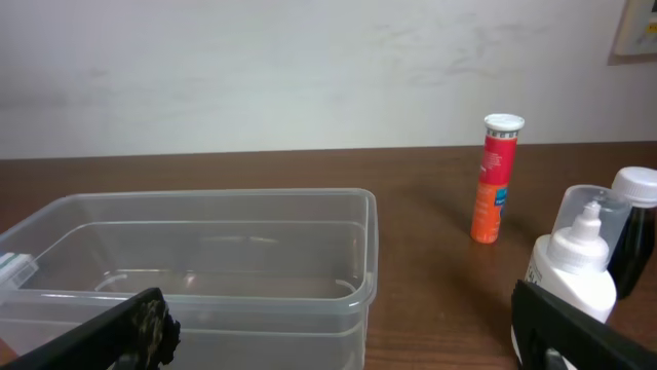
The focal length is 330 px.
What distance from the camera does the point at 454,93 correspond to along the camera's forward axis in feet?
1.903

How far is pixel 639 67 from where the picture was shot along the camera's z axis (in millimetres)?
532

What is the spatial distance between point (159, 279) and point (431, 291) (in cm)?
28.5

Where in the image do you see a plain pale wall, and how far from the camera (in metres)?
[257, 71], 0.595 metres

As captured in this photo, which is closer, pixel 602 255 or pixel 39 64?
pixel 602 255

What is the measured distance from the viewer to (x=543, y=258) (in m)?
0.209

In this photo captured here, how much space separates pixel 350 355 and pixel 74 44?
0.714m

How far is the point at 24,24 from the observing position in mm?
596

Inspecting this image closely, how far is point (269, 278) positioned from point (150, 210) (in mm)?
138

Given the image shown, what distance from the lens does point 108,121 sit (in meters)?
0.676

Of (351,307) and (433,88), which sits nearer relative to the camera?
(351,307)

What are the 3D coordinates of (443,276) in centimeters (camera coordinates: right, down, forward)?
(11.7, 9.2, 33.0)

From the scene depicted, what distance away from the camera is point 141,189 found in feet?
1.856

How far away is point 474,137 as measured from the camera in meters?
0.615

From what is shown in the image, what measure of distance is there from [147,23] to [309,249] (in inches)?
20.28

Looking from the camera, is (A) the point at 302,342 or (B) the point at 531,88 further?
(B) the point at 531,88

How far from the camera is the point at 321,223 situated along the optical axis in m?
0.309

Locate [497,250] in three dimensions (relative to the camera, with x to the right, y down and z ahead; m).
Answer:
(0.186, 0.072, 0.358)
